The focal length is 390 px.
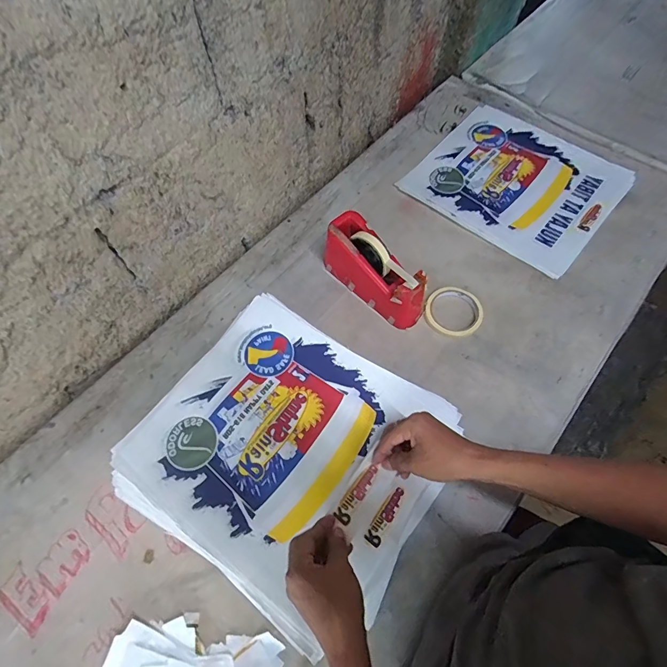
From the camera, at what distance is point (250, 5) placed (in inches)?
20.15

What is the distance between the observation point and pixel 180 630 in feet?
1.60

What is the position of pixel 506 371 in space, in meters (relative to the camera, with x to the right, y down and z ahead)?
(0.279, 0.061, 0.625)

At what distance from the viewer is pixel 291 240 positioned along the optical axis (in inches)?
30.02

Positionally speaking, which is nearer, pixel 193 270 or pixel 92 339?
pixel 92 339

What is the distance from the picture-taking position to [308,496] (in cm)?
51.6

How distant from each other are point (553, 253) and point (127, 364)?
31.02 inches

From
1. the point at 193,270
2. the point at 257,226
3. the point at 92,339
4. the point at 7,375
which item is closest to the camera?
the point at 7,375

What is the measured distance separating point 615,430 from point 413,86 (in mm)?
1295

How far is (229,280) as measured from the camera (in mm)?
723

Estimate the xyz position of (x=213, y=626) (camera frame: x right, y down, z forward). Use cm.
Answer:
(-15.2, 37.2, 49.1)

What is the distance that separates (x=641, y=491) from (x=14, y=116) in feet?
2.24

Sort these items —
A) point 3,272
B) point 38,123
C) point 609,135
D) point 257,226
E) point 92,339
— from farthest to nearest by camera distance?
point 609,135, point 257,226, point 92,339, point 3,272, point 38,123

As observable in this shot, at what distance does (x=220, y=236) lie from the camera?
2.332ft

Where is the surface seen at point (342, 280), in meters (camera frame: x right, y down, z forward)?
(0.017, -0.097, 0.713)

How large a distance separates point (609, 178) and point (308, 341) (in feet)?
2.30

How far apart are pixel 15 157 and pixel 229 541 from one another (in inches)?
19.42

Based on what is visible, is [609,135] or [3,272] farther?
[609,135]

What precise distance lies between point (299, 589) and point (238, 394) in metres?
0.28

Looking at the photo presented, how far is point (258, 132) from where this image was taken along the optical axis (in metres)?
0.64

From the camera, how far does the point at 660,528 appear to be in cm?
34.6

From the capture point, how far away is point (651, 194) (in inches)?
30.52

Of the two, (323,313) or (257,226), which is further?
(257,226)
